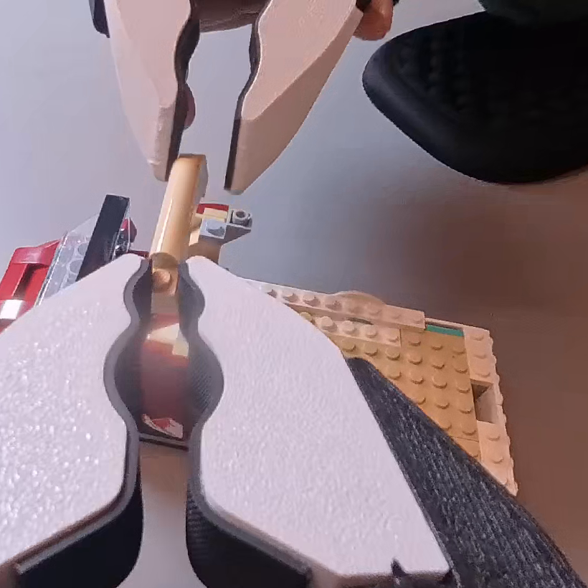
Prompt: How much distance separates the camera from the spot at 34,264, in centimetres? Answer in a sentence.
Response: The spot at 34,264 is at a depth of 18.2 cm.

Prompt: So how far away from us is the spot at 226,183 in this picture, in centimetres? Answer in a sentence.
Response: The estimated depth of the spot at 226,183 from the camera is 16.2 cm.

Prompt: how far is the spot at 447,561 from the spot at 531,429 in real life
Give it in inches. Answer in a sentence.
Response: The segment joining the spot at 531,429 and the spot at 447,561 has a length of 7.4 in.

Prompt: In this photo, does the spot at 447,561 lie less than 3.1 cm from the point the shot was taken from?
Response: No

